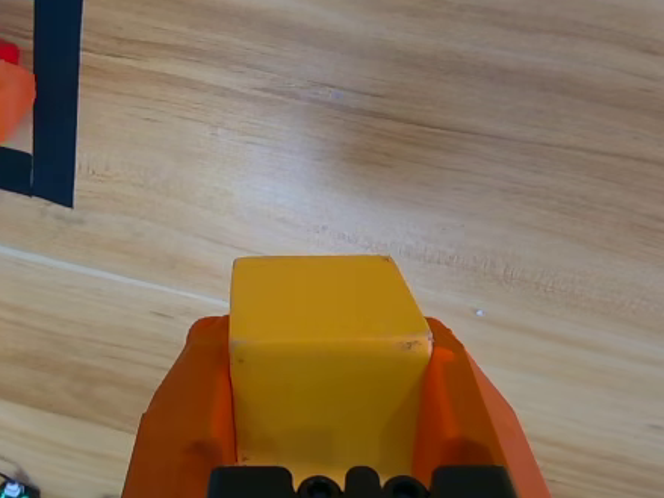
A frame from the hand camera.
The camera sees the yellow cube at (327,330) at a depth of 0.120 m.
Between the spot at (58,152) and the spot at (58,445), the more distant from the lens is the spot at (58,445).
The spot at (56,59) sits 0.241 m from the camera.
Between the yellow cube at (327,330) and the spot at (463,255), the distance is 0.145 m.
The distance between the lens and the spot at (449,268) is 0.256 m.
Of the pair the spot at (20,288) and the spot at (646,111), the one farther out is the spot at (20,288).
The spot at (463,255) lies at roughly 0.253 m from the camera.
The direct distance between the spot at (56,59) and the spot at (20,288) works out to 0.111 m.
